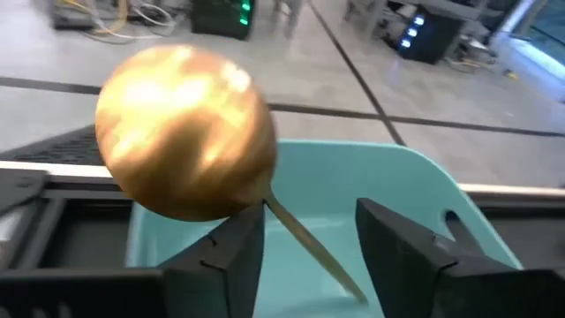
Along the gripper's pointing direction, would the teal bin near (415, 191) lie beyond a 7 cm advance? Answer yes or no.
yes
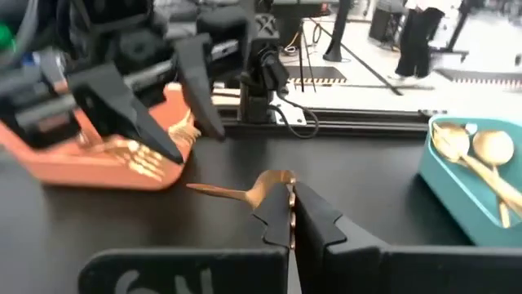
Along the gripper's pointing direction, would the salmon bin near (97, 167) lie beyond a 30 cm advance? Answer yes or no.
no
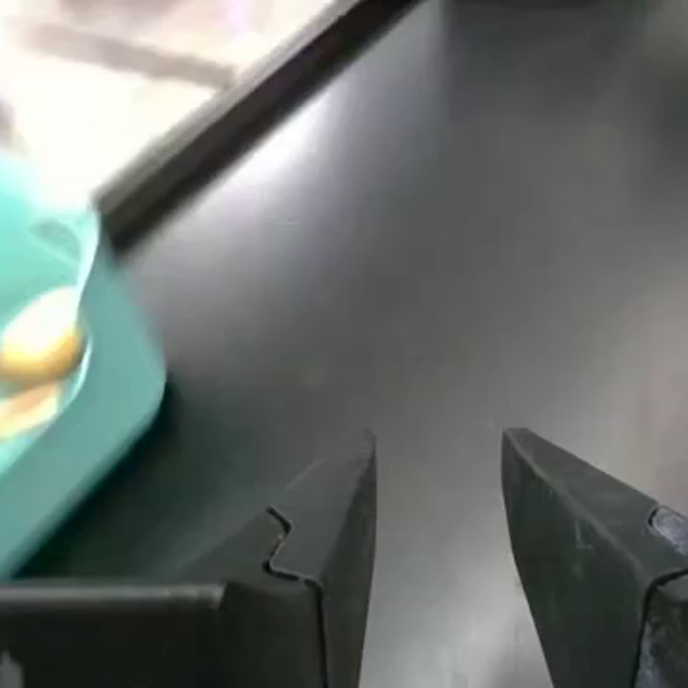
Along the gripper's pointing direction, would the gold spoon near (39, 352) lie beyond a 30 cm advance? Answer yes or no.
no
